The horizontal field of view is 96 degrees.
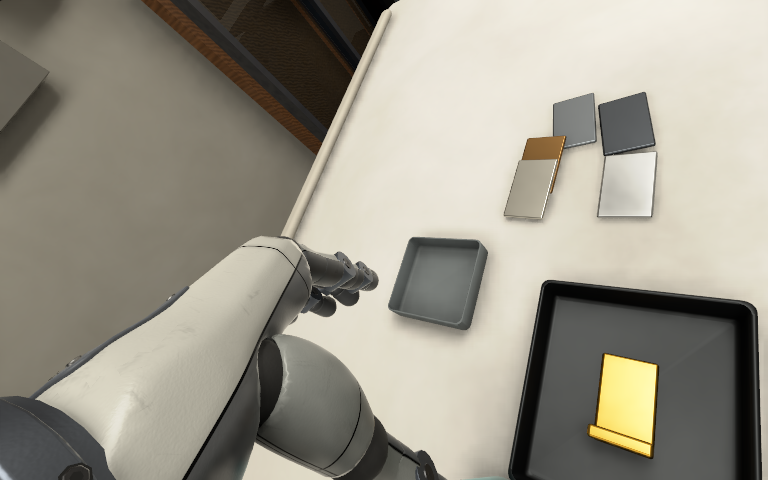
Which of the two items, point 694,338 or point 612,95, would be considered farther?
point 612,95

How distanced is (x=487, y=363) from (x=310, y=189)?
0.597 m

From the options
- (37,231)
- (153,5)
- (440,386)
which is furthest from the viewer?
(153,5)

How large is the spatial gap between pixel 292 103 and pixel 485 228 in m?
1.324

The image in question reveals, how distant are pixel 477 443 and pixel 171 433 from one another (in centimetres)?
45.0

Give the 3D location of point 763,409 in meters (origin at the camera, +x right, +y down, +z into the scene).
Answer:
(0.339, 0.152, 0.312)

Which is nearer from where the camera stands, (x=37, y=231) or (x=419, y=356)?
(x=419, y=356)

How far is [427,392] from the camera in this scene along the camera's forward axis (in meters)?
0.491

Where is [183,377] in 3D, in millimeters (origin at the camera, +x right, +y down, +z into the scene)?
(-40, 28, 70)

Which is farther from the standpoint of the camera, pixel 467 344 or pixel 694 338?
pixel 467 344

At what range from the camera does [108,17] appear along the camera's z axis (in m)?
1.319

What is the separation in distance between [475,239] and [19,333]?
5.072 ft

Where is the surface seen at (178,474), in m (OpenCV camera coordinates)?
(-0.036, 0.041, 0.060)

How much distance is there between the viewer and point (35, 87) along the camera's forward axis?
1.114 metres

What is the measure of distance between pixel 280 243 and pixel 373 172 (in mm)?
676

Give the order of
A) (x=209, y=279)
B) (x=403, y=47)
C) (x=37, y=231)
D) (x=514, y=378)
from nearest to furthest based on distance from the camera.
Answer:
(x=209, y=279), (x=514, y=378), (x=403, y=47), (x=37, y=231)

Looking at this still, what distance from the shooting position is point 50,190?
1217 mm

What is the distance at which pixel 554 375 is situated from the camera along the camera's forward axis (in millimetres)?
409

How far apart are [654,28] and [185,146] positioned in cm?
164.4

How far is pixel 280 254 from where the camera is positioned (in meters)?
0.124

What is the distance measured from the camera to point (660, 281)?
0.397 meters

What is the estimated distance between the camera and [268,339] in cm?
10.3

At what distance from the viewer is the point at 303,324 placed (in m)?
0.695
